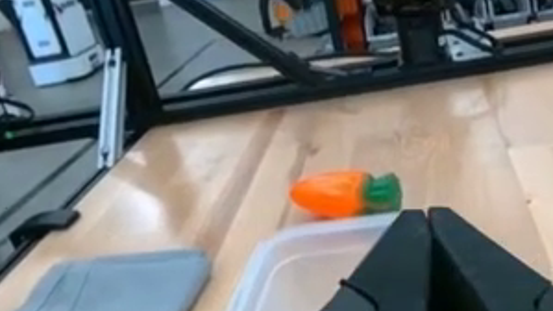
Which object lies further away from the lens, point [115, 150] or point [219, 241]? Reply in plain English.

I'd go with point [115, 150].

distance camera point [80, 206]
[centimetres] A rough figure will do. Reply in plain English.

Roughly 59 cm from the viewpoint.

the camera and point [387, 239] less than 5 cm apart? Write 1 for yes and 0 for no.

0

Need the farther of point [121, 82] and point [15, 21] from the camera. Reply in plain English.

Point [15, 21] is more distant.

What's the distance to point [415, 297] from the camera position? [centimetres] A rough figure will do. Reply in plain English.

Around 7 cm.

